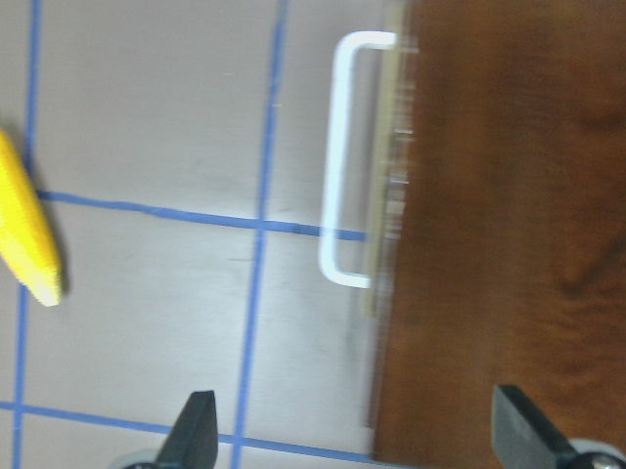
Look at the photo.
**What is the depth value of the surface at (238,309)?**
The depth is 47.6 centimeters.

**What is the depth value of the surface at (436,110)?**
The depth is 24.1 centimeters.

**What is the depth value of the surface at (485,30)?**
The depth is 23.7 centimeters.

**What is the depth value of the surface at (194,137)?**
The depth is 45.6 centimeters.

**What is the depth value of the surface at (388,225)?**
The depth is 25.0 centimeters.

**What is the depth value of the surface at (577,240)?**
The depth is 24.9 centimeters.

